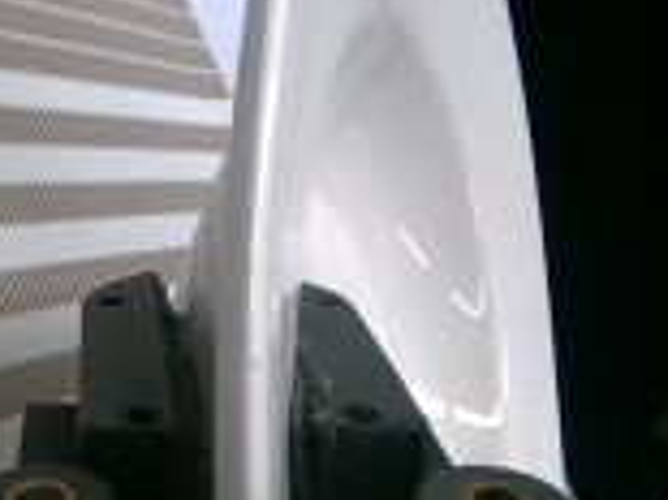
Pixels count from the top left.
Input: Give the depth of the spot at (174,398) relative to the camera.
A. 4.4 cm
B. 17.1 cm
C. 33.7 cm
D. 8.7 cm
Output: D
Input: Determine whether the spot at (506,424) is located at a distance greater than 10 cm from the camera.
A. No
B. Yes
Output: B
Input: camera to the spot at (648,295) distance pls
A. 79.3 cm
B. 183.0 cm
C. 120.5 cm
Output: C
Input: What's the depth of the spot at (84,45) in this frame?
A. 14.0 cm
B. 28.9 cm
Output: B
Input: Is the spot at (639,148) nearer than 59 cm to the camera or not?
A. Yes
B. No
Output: B
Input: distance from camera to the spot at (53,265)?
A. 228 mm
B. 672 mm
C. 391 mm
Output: A
